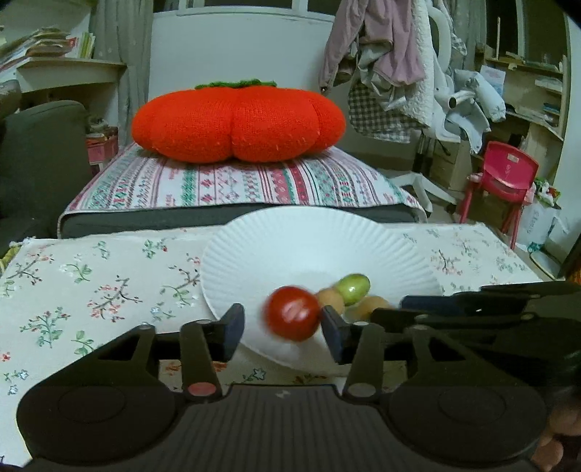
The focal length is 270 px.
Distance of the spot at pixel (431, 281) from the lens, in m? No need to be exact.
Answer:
0.22 m
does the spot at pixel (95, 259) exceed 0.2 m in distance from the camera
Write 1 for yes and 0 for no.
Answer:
1
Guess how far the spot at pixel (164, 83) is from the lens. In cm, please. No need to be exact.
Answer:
139 cm
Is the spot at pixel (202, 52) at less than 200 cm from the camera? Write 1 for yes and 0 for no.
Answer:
1
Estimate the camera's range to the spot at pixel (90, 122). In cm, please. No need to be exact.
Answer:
118 cm
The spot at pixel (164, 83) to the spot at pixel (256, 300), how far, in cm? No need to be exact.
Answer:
177 cm
